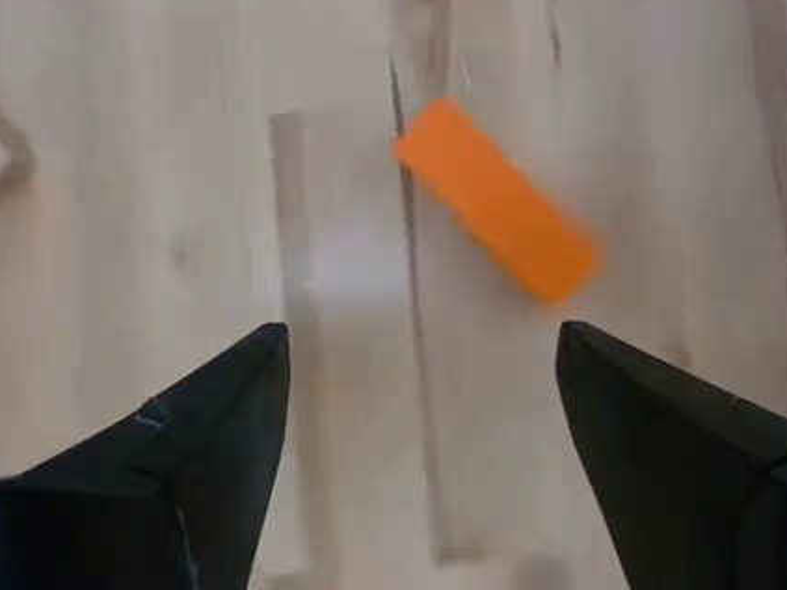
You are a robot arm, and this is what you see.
(1) Suppose two copies of the orange block @ column 542, row 246 slid sideways at the same speed in opposite directions. Which way, left or right, is the one that exits the photo last going?
Solution: left
(2) To slide the orange block @ column 542, row 246 toward the centre of the photo, which side of it should I push, right or left?
Solution: right
